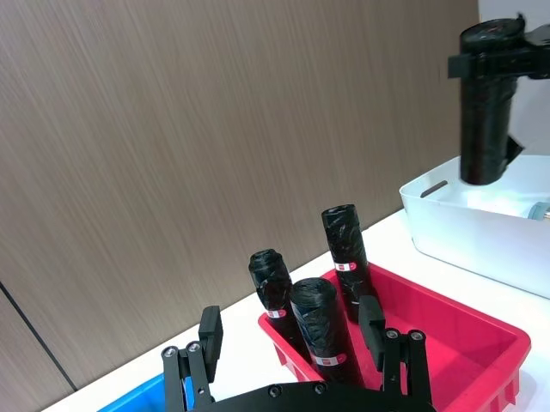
- Would you say point x=342, y=88 sits under 200 cm away from the camera?
- Yes.
- Not the pixel distance, the real one: how far is point x=301, y=117 from point x=406, y=79?
- 25.8 cm.
- Give me the range from the camera to point x=15, y=33.
- 41.0 cm.
- How much more remote from the camera is point x=301, y=117 than point x=115, y=72?
- 14.0 cm.
- Compute the depth of point x=138, y=128 in camera coordinates.
- 49.2 cm.
